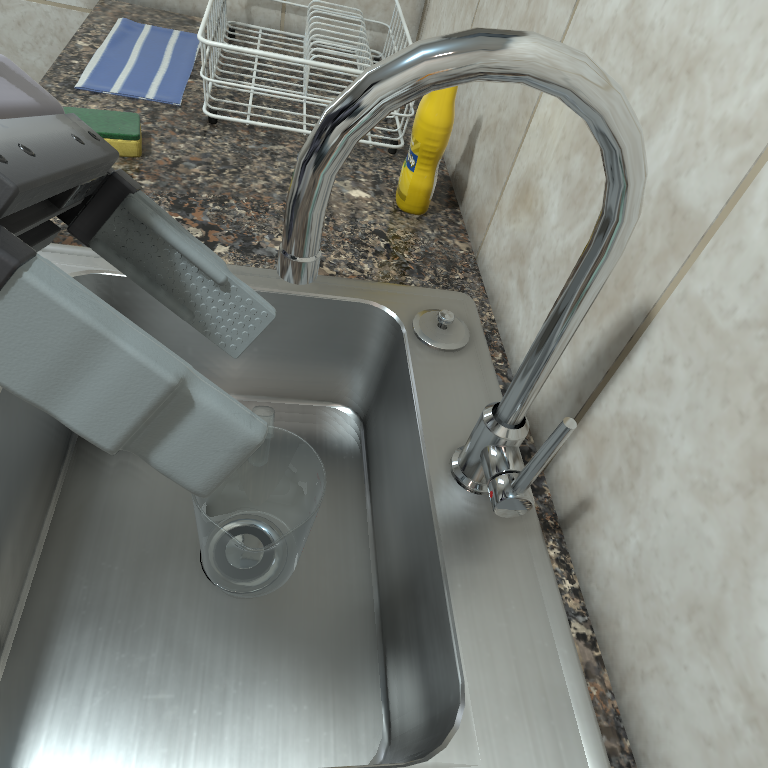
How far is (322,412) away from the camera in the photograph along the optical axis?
2.595 feet

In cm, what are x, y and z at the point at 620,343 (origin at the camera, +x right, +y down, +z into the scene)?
(18.9, -3.2, 47.7)

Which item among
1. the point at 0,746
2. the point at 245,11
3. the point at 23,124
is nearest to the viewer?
the point at 23,124

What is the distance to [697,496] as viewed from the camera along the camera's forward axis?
38.3 centimetres

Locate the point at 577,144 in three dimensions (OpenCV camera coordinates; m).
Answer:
(0.184, -0.228, 0.569)

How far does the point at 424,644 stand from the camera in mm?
500

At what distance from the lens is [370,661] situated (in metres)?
0.59

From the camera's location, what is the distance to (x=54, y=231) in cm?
22.7

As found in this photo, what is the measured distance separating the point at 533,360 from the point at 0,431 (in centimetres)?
44.9

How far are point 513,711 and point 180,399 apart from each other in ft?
1.23

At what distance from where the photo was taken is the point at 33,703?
50.8cm

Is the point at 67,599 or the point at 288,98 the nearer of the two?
the point at 67,599

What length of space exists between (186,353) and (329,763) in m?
0.46

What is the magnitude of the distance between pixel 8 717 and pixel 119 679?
86 mm

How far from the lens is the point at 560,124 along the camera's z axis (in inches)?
23.84

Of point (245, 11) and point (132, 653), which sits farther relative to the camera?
point (245, 11)

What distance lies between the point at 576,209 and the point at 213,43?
0.55 m

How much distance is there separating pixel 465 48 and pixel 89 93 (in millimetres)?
818

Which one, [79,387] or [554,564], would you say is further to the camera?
[554,564]

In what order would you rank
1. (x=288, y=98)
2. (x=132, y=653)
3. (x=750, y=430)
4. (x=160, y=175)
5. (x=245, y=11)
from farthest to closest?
1. (x=245, y=11)
2. (x=288, y=98)
3. (x=160, y=175)
4. (x=132, y=653)
5. (x=750, y=430)

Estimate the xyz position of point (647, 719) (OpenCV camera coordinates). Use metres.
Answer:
(0.182, 0.232, 0.412)

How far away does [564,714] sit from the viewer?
427 mm

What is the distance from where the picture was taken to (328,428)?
2.543 ft
